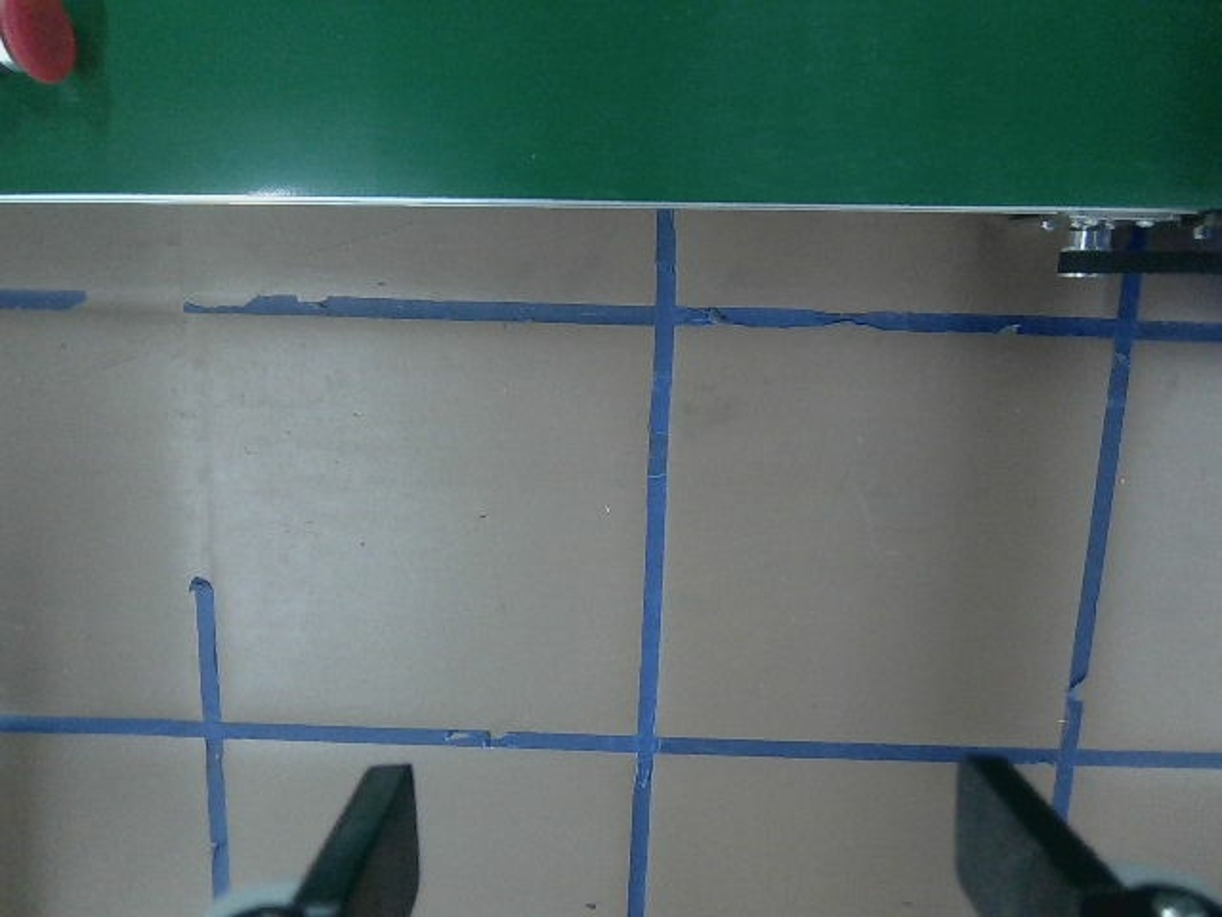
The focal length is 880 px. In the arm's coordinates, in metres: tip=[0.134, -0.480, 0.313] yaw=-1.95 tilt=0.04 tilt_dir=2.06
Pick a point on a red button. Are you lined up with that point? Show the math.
Red button: at (41, 39)
Going straight down, the gripper lands at: (652, 496)
Error right in the picture ≈ -0.248 m
Error up in the picture ≈ 0.209 m
Picture right, in the arm's axes = (cos(yaw), sin(yaw)) = (cos(-1.95), sin(-1.95)) = (-0.370, -0.929)
Picture up, in the arm's axes = (-sin(yaw), cos(yaw)) = (0.929, -0.370)
Move = error right * picture right + error up * picture up = -0.248 * (-0.370, -0.929) + 0.209 * (0.929, -0.370) = (0.286, 0.153) m
Target = tip + move = (0.134, -0.480) + (0.286, 0.153) = (0.420, -0.327) m
Distance to move = sqrt(0.286^2 + 0.153^2) = 0.324 m
Lined up (within 0.02 m)? 0.324 >= 0.02, so no
